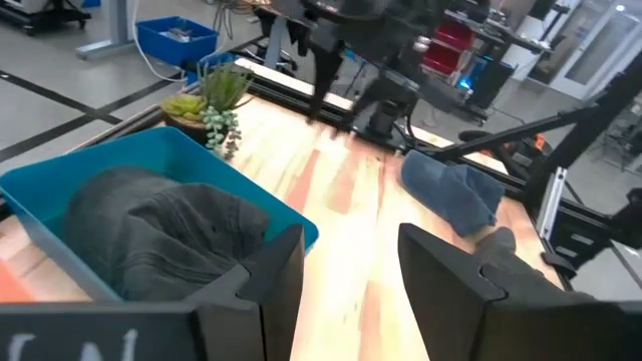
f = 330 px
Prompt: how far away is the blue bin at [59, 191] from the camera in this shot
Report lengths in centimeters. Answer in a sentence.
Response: The distance from the camera to the blue bin at [59, 191] is 34 centimeters.

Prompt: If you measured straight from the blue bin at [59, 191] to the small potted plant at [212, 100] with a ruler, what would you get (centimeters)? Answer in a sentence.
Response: distance from the blue bin at [59, 191] to the small potted plant at [212, 100] is roughly 22 centimeters

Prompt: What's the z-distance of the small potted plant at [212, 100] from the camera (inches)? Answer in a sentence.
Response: Relative to the camera, the small potted plant at [212, 100] sits at a depth of 19 inches.

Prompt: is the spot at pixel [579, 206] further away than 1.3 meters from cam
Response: No.

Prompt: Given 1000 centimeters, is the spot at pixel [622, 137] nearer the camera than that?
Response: Yes.

